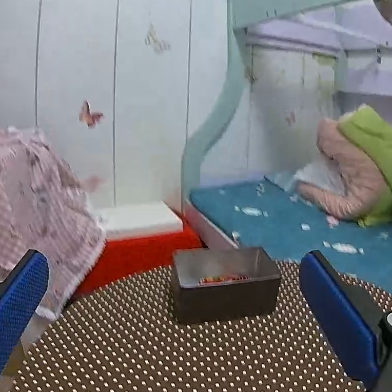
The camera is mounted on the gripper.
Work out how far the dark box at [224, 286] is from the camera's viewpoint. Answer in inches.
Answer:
The dark box at [224, 286] sits about 15.7 in away.
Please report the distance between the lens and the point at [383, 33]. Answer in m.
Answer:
The point at [383, 33] sits about 1.552 m away.
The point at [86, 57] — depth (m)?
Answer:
It's roughly 1.372 m from the lens.
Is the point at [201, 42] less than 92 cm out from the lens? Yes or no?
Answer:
No
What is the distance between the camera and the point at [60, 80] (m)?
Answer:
1.358 m or so.
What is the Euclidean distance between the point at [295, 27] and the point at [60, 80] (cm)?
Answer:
approx 143.4 cm
